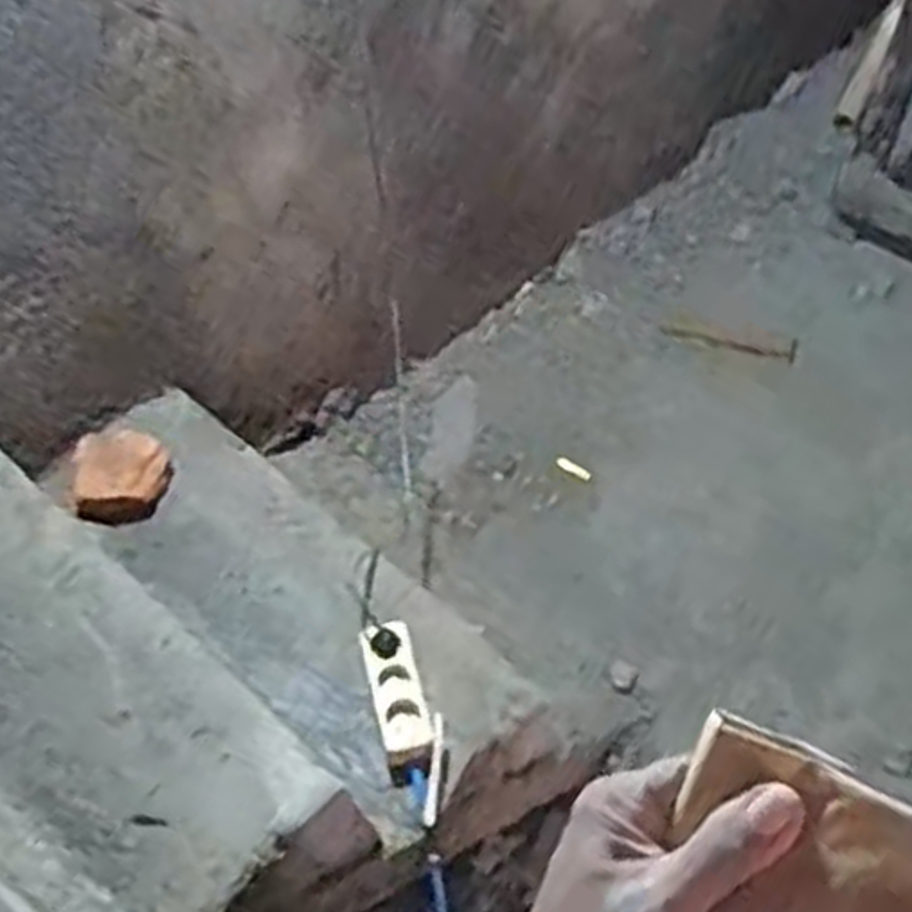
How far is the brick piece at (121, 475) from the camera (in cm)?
152.3
